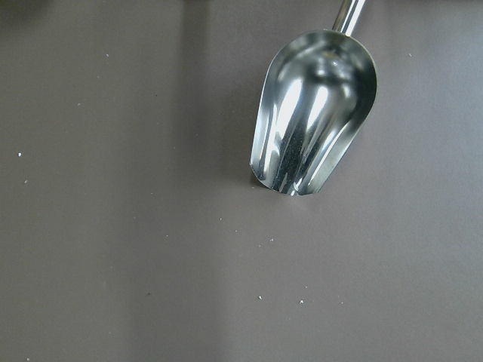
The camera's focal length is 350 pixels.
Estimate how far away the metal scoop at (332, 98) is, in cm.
30.5
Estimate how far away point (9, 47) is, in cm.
35.2
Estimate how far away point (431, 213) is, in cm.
33.4
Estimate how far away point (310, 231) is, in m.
0.335
